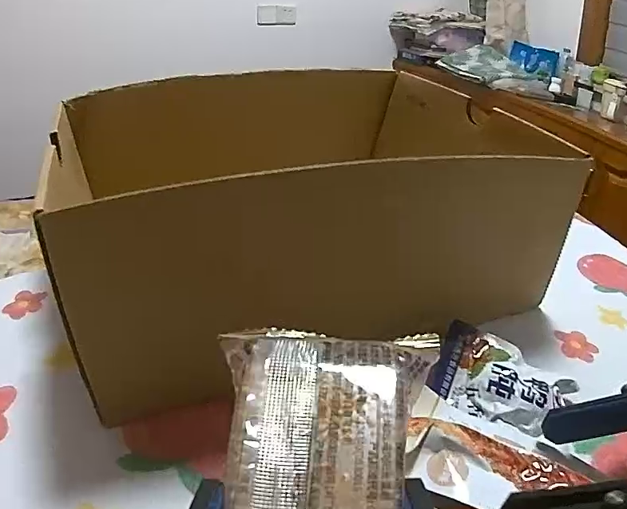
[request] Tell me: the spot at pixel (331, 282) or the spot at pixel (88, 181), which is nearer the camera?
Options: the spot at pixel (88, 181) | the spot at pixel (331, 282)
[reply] the spot at pixel (331, 282)
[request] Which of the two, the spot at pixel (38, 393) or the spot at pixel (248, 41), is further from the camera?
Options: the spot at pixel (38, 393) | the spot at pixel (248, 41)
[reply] the spot at pixel (248, 41)
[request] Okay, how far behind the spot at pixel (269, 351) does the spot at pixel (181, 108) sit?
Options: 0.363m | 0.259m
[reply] 0.259m
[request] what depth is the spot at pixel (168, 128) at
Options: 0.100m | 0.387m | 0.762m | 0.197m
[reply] 0.387m
